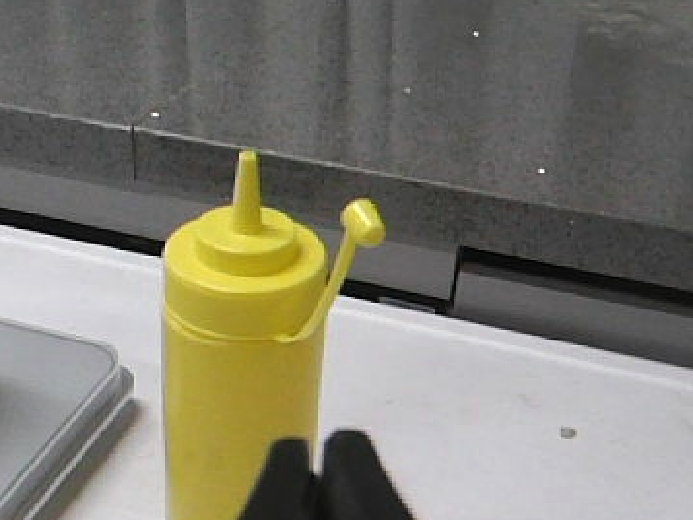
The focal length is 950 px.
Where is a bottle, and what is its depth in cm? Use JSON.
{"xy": [253, 288], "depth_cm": 33.1}
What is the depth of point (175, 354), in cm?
35.2
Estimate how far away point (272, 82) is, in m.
0.729
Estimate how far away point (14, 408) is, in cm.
45.8
